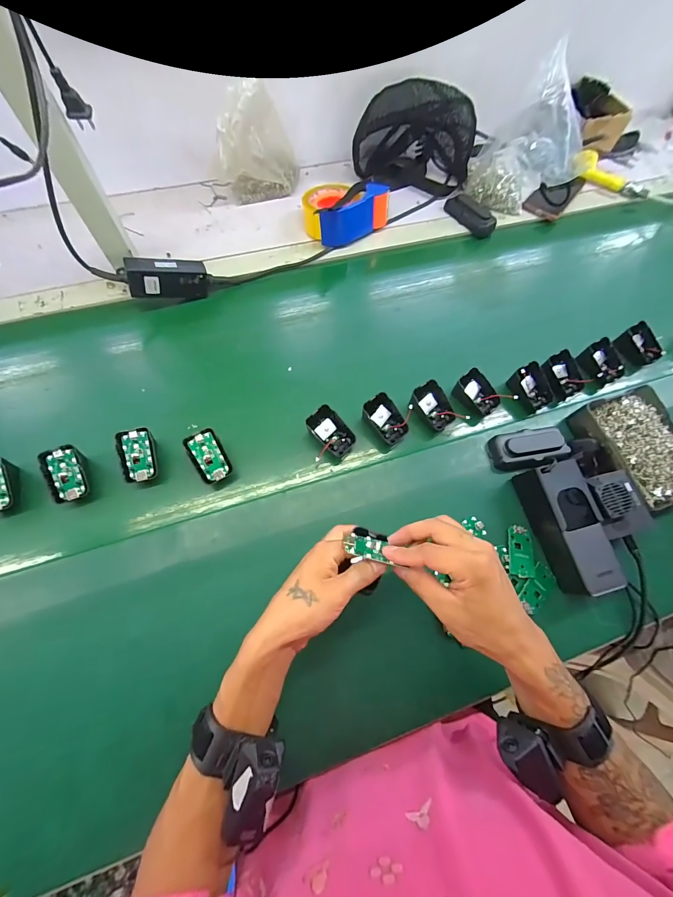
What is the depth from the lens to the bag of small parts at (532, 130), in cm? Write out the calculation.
Edge pixels: (567, 46), (465, 191)
Real size parallel to the image plane ≈ 32.8 cm
Size in the image = √((567 − 465)² + (191 − 46)²) = 177 px
Focal length ≈ 340 px
Depth = focal length × real size / size in the image = 340 × 32.8 / 177 = 63.0 cm
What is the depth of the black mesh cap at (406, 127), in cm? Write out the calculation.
Edge pixels: (353, 137), (475, 137)
Real size parallel to the image plane ≈ 24.7 cm
Size in the image = 475 − 353 = 122 px
Depth = focal length × real size / size in the image = 340 × 24.7 / 122 = 68.8 cm
